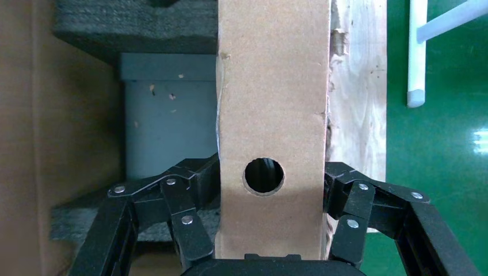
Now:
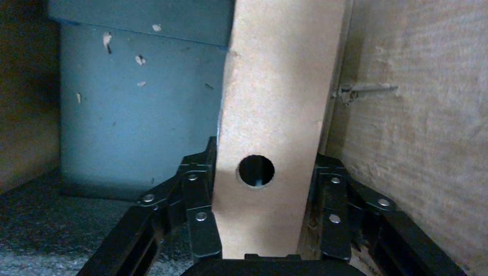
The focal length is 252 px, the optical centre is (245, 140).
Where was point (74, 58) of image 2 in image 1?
[133, 100]
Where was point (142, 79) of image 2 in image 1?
[174, 108]
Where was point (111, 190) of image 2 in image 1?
hidden
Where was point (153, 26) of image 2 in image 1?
[179, 75]
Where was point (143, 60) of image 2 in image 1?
[173, 96]
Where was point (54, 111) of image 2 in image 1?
[119, 138]
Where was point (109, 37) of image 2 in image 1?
[153, 85]
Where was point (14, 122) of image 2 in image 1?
[99, 145]
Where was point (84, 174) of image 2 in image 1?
[141, 175]
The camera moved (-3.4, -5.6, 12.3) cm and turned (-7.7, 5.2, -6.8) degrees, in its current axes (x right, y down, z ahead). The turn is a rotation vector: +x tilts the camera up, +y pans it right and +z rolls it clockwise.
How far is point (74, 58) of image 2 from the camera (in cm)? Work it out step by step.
In image 1: (133, 100)
Lens distortion: small
Corrected for the turn = (133, 100) rotated by (7.7, -5.2, 6.8) degrees = (108, 46)
Parallax in x = 108 - 74 = 34 px
Pixels from centre = 108 - 245 = -137 px
Depth = (focal length * move right - pixels from centre * move ahead) / parallax = (252 * (-3.4) - (-137) * 12.3) / 34 = (-856.8 - (-1685.1)) / 34 = 828.3 / 34 = 24.4 cm
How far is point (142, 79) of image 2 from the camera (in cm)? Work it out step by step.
In image 1: (174, 108)
Lens distortion: small
Corrected for the turn = (174, 108) rotated by (7.7, -5.2, 6.8) degrees = (153, 61)
Parallax in y = 61 - 79 = -18 px
Pixels from centre = 61 - 140 = -79 px
Depth = (focal length * move down - pixels from centre * move ahead) / parallax = (252 * (-5.6) - (-79) * 12.3) / (-18) = (-1411.2 - (-971.7)) / (-18) = -439.5 / (-18) = 24.4 cm
